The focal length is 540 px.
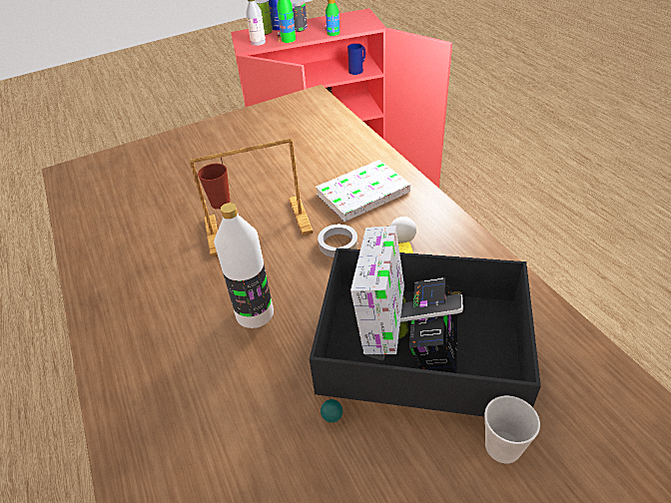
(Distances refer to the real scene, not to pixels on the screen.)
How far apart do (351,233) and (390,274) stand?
0.423 meters

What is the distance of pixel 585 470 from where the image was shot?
36.75 inches

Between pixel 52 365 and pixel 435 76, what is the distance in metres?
2.038

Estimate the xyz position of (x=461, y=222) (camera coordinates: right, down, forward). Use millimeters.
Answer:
(328, -76, 1414)

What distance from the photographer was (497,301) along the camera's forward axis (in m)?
1.209

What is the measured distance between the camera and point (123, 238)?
1449 mm

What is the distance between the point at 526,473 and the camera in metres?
0.934

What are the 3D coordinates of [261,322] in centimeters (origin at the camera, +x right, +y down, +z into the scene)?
(-16.6, 15.9, 119.2)

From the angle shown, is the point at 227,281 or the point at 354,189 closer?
the point at 227,281

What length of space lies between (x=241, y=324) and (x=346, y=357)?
256 mm

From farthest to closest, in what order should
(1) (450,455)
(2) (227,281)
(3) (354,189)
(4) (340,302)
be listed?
1. (3) (354,189)
2. (4) (340,302)
3. (2) (227,281)
4. (1) (450,455)

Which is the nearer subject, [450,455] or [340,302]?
[450,455]

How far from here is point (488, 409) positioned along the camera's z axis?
36.47 inches

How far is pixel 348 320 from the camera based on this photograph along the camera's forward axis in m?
1.193

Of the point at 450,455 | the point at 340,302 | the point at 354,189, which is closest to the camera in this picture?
the point at 450,455

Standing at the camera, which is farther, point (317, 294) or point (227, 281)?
point (317, 294)

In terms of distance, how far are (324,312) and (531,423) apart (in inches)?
16.42

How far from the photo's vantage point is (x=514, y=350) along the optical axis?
1.113 m

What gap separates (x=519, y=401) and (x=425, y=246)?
1.683 feet

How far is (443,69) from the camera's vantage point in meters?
2.149

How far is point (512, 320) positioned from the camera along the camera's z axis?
3.835 ft

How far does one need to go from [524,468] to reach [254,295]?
1.973 ft

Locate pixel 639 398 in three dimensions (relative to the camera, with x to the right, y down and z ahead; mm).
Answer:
(565, 274, 1026)
